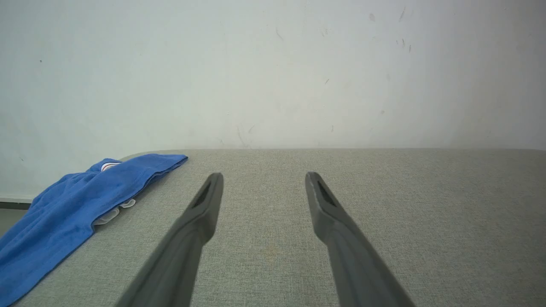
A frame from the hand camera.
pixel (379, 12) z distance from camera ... 16 inches
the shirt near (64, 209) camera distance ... 11 inches
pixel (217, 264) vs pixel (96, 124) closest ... Pixel (217, 264)
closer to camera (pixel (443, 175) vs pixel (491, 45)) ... Pixel (443, 175)
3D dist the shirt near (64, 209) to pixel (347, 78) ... 23 inches
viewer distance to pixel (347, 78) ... 20 inches
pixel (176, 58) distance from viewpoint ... 19 inches
